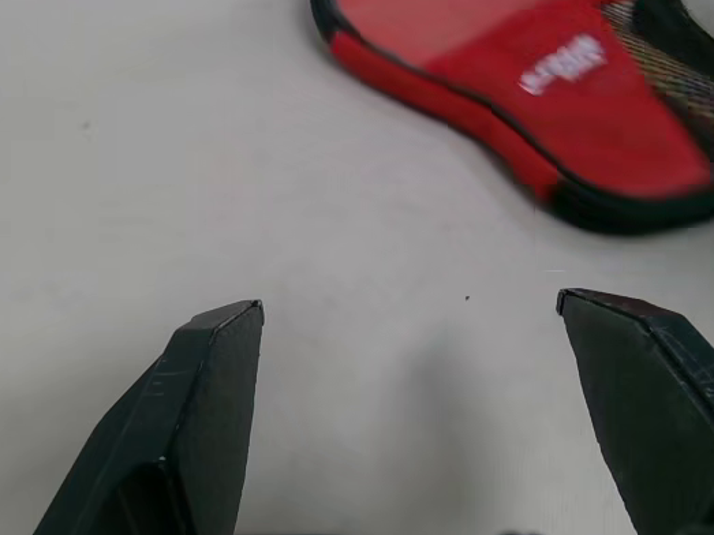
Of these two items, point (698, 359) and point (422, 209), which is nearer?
point (698, 359)

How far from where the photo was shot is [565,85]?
200 mm

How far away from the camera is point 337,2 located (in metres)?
0.221

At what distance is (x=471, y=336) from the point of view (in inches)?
6.03

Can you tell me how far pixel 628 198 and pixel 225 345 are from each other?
0.147 m

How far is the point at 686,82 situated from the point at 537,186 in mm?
87

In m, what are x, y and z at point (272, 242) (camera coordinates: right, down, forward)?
(-0.027, -0.008, 0.173)

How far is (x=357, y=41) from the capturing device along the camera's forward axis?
0.212m

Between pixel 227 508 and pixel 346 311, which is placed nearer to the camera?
pixel 227 508

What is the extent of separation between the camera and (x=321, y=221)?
0.588 feet

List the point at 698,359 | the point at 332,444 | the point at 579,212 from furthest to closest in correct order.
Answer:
the point at 579,212, the point at 332,444, the point at 698,359

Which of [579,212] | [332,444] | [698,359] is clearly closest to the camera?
[698,359]

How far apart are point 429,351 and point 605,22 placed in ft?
0.562

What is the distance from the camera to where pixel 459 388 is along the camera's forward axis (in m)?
0.143

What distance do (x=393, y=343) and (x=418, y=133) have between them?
0.096m

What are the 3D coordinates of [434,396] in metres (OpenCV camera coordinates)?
(0.020, 0.034, 0.141)

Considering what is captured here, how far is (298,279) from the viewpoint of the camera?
0.538 feet

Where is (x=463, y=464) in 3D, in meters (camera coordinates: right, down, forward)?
(0.026, 0.048, 0.130)

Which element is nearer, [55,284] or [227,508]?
[227,508]

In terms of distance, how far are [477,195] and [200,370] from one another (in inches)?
5.56

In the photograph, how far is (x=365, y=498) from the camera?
12.4cm

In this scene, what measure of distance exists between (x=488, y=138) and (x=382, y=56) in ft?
0.175

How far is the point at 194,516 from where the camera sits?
0.065 meters
